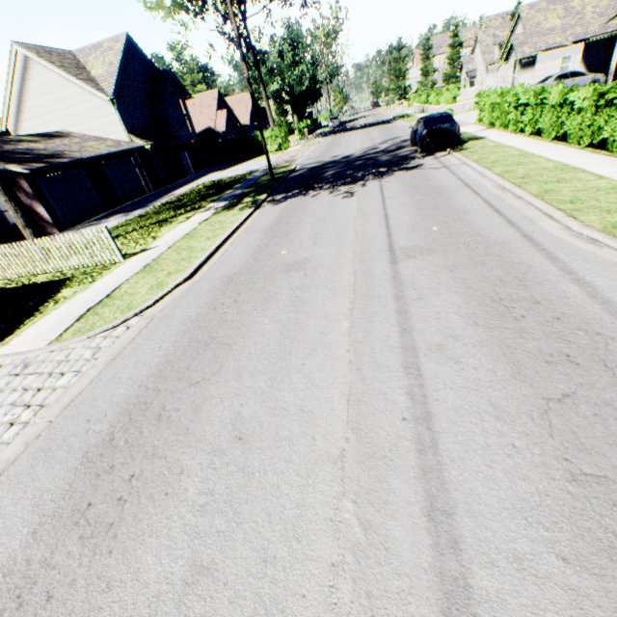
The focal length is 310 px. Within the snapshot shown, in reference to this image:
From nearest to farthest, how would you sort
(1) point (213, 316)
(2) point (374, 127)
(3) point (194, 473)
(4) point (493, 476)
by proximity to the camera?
(4) point (493, 476) < (3) point (194, 473) < (1) point (213, 316) < (2) point (374, 127)

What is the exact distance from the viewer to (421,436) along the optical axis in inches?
127

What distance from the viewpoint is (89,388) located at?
5.02 metres

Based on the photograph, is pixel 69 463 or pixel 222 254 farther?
pixel 222 254

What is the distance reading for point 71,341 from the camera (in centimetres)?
638

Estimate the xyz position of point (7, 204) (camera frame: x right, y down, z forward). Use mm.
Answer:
(-11353, -3905, 11625)

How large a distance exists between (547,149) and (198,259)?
13194 mm

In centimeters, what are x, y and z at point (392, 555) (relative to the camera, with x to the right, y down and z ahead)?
(67, 196, 244)

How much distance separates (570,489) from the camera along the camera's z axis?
256 centimetres

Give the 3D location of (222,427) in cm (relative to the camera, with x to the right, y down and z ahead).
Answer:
(-107, 148, 384)

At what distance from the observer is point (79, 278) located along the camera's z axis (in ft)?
33.3

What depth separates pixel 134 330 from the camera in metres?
6.42

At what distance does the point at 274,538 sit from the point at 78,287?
9.96 meters

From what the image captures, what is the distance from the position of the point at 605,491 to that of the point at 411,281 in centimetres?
392

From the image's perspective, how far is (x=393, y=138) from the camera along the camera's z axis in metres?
24.1

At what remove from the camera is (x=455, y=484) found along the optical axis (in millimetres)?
2770

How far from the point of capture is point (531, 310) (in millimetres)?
4461

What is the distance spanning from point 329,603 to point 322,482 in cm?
89

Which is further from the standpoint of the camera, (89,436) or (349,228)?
(349,228)

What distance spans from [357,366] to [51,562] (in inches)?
147

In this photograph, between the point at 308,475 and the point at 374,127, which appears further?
the point at 374,127

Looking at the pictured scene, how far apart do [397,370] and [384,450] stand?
114 centimetres

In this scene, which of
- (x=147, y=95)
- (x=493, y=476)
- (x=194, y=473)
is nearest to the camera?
(x=493, y=476)
